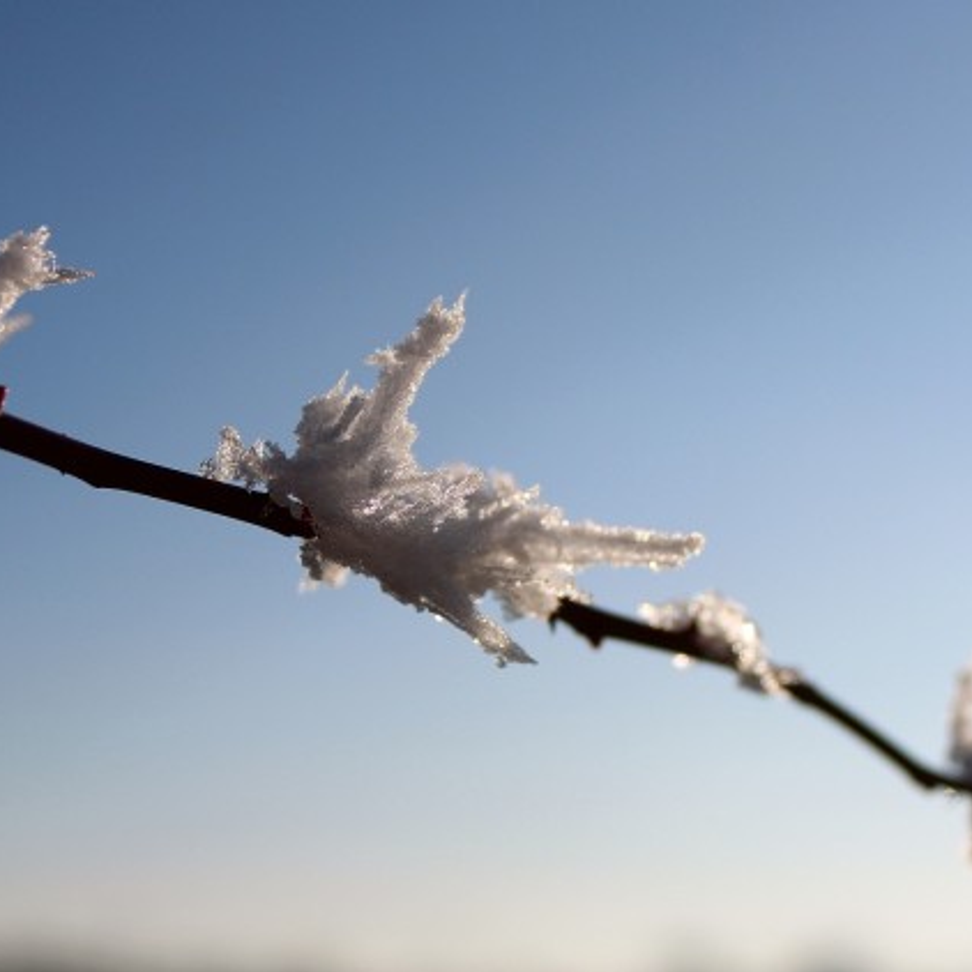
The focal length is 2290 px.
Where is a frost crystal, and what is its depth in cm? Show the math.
Pixel: (427, 507)
Opposite edges: (229, 429), (676, 563)
Span in the image = √((676 - 229)² + (563 - 429)²) = 467 px
Actual span ≈ 3.1 cm
Depth = focal length · actual span / span in the image = 2290 · 3.1 / 467 = 15.2 cm
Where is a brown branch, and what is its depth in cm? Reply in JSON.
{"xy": [266, 517], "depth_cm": 14.4}
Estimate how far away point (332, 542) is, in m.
0.15
